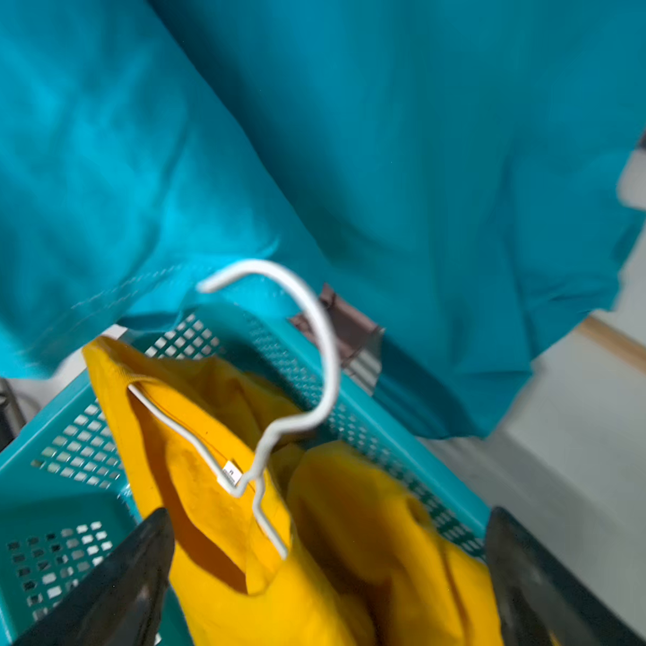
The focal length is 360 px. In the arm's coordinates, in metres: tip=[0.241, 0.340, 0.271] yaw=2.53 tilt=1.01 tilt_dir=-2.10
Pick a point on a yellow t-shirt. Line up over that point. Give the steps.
Yellow t-shirt: at (372, 582)
Spot straight below the gripper: (358, 540)
Gap right in the picture ≈ 0.007 m
Gap up in the picture ≈ -0.019 m
Picture right, in the arm's axes = (cos(yaw), sin(yaw)) = (cos(2.53), sin(2.53)) = (-0.819, 0.574)
Picture up, in the arm's axes = (-sin(yaw), cos(yaw)) = (-0.574, -0.819)
Move = gap right × picture right + gap up × picture up = 0.007 × (-0.819, 0.574) + (-0.019) × (-0.574, -0.819) = (0.005, 0.020) m
Goal = tip + move = (0.241, 0.340) + (0.005, 0.020) = (0.246, 0.360) m
Length of the move = √(0.005² + 0.020²) = 0.021 m
Already lined up (within 0.02 m)? 0.021 ≥ 0.02, so no
